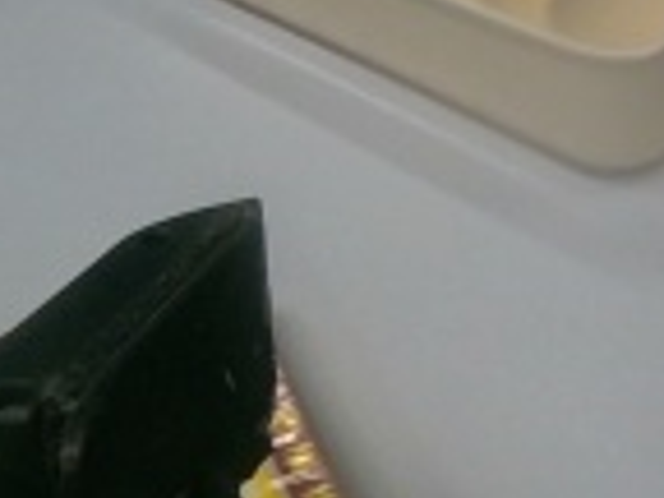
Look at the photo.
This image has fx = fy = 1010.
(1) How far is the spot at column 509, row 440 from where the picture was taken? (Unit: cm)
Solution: about 23.8 cm
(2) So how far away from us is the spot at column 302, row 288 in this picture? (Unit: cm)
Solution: about 28.4 cm
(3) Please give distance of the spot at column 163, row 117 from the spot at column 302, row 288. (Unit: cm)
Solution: about 9.7 cm
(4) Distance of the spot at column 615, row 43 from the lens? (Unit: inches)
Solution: about 11.0 in
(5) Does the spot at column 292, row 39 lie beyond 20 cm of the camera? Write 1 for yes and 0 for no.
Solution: 1
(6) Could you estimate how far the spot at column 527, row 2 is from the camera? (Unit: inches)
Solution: about 11.5 in
